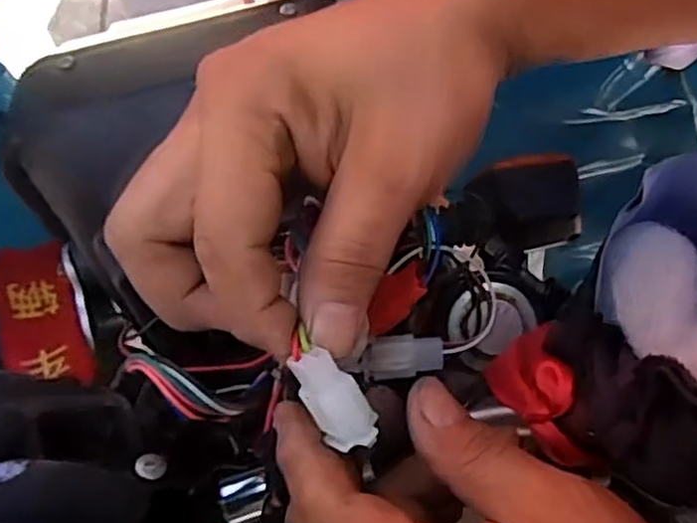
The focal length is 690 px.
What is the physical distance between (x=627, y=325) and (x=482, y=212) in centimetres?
15.3

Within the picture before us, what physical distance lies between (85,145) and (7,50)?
4.694ft

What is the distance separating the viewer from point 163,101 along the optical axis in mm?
346

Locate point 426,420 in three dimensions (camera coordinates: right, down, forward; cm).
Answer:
(2.7, 5.2, 22.6)

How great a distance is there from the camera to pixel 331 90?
0.203 m

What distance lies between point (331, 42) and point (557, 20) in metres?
0.080

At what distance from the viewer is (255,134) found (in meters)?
0.203

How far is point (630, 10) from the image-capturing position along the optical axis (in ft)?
0.762

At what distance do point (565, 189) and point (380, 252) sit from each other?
215 mm

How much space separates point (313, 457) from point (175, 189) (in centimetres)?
9.2

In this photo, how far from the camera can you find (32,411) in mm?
233

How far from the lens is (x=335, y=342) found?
22.1 cm

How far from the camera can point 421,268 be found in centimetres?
26.1

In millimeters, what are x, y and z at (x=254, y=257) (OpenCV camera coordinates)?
(-25, -1, 206)

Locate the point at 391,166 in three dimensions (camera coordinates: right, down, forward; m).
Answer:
(0.014, -0.027, 0.203)

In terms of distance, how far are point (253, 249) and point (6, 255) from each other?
0.297m

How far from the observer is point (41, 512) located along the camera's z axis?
7.58 inches

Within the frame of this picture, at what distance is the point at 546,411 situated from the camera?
256 mm
